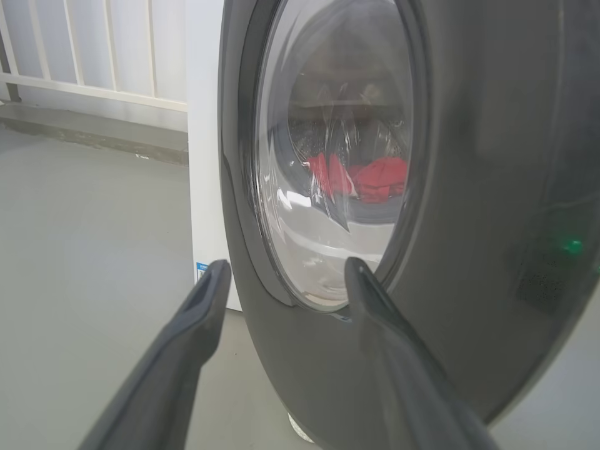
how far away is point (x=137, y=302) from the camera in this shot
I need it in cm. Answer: 69
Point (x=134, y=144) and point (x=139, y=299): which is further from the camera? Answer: point (x=134, y=144)
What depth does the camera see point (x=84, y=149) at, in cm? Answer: 137
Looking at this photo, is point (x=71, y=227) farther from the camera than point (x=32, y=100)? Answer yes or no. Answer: No.
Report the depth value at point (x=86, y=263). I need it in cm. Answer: 77
